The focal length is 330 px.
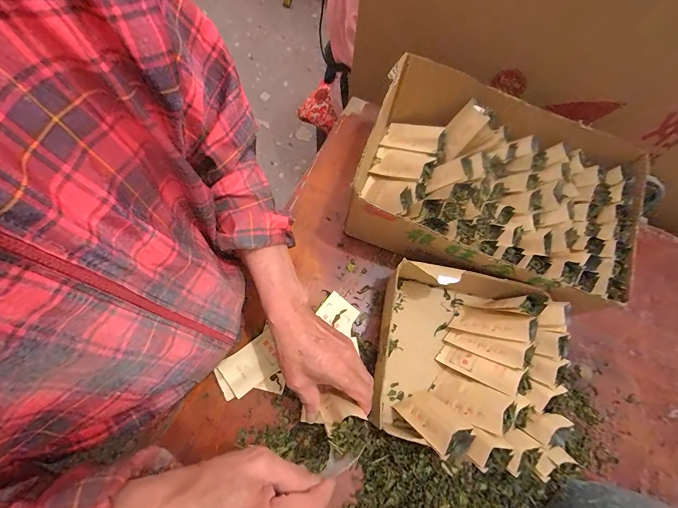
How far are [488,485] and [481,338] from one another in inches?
7.04

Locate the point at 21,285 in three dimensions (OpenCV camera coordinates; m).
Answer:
(-0.175, 0.017, 0.180)

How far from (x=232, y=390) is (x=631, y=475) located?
552 millimetres

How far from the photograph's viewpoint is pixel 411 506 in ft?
1.295

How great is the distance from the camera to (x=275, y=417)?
1.469ft

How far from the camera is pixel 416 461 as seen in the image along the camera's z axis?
15.61 inches

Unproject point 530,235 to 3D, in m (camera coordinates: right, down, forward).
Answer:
(0.272, -0.026, 0.466)

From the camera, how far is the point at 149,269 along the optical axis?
260mm

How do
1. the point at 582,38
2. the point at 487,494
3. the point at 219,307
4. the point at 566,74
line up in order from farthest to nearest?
1. the point at 566,74
2. the point at 582,38
3. the point at 487,494
4. the point at 219,307

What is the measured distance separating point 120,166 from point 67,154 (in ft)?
0.116

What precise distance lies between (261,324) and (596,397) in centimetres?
50.0

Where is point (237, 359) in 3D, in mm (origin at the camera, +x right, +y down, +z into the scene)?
(-141, 146, 455)

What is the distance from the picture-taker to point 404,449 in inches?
16.01

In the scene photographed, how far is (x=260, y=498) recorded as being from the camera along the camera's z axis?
0.766 feet

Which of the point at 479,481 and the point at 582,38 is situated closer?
the point at 479,481

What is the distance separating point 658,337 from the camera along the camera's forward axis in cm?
50.6

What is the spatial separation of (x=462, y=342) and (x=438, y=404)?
9.5cm

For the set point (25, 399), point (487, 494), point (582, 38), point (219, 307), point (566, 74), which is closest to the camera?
point (25, 399)

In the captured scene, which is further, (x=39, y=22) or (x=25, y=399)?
(x=25, y=399)

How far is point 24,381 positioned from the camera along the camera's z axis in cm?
20.5

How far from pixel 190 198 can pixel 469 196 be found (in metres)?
0.354

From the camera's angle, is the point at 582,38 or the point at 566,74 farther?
the point at 566,74

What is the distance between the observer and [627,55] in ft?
1.471
